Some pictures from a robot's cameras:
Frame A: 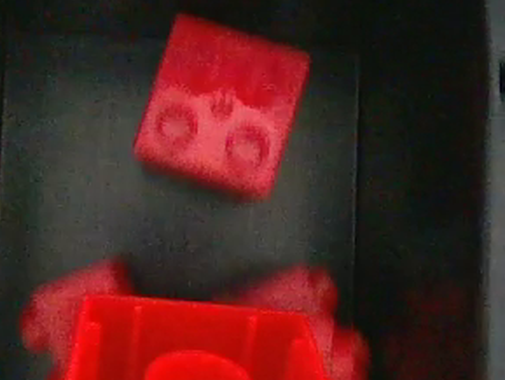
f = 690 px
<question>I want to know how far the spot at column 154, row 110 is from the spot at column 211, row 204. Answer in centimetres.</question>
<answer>approximately 4.5 cm</answer>
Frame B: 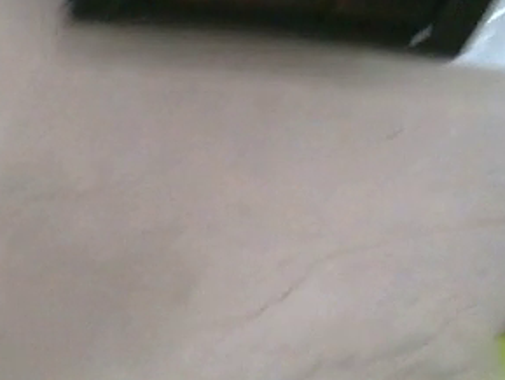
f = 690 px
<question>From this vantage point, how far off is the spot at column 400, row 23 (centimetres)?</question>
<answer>approximately 20.5 cm</answer>
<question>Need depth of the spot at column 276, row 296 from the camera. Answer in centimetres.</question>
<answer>approximately 22.9 cm</answer>
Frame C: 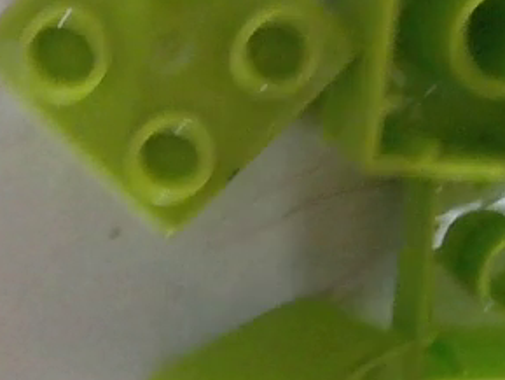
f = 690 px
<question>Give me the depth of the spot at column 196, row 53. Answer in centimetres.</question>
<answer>approximately 7.4 cm</answer>
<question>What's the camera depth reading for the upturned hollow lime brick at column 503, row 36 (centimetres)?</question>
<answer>approximately 8.3 cm</answer>
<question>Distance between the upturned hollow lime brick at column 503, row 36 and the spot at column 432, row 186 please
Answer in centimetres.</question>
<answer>approximately 2.1 cm</answer>
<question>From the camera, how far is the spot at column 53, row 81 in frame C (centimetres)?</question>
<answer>approximately 7.1 cm</answer>
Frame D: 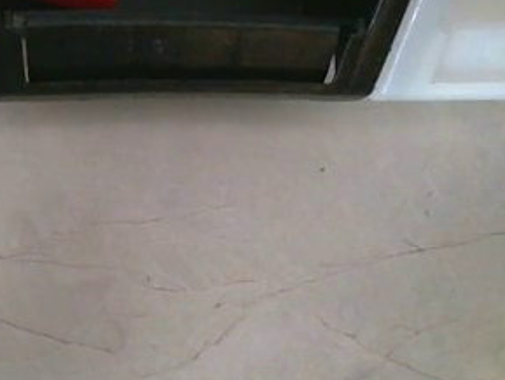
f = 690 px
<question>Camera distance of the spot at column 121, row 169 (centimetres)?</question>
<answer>approximately 22.4 cm</answer>
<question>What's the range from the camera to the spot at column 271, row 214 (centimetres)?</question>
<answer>approximately 23.8 cm</answer>
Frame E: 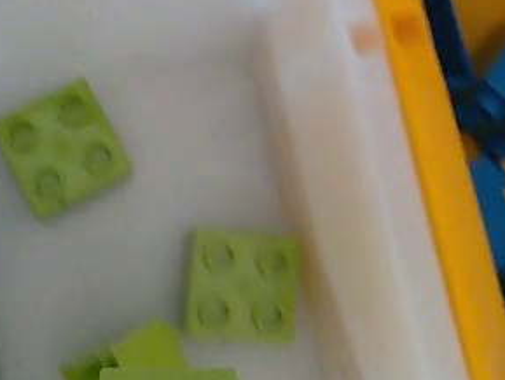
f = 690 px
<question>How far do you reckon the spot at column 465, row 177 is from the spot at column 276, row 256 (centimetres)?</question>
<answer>approximately 6.7 cm</answer>
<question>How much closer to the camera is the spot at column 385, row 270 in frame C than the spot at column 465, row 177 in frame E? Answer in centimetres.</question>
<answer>4.8 cm</answer>
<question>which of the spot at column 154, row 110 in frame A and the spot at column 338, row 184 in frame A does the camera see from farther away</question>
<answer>the spot at column 338, row 184 in frame A</answer>
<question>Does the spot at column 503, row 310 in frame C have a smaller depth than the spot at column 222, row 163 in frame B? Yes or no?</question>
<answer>yes</answer>
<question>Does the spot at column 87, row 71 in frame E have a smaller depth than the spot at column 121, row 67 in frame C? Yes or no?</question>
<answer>no</answer>
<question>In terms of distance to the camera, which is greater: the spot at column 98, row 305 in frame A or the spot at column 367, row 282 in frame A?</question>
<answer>the spot at column 367, row 282 in frame A</answer>
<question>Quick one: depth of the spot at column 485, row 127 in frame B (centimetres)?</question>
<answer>approximately 25.5 cm</answer>
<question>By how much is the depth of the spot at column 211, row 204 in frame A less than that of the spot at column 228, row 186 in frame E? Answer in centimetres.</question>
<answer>3.8 cm</answer>
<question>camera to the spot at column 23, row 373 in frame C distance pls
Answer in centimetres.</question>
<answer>approximately 10.2 cm</answer>
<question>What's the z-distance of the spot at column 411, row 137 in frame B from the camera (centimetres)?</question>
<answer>approximately 24.6 cm</answer>
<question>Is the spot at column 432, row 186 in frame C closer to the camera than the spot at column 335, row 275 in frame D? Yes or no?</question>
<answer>yes</answer>
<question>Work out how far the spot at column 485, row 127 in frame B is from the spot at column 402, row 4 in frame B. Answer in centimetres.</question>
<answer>approximately 7.5 cm</answer>
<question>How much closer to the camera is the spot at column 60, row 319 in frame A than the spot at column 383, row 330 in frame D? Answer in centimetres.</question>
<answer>9.7 cm</answer>
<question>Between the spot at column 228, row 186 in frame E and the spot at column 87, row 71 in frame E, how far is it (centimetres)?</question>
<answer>approximately 5.8 cm</answer>
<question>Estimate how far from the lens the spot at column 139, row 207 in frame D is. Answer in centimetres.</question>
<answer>approximately 22.5 cm</answer>
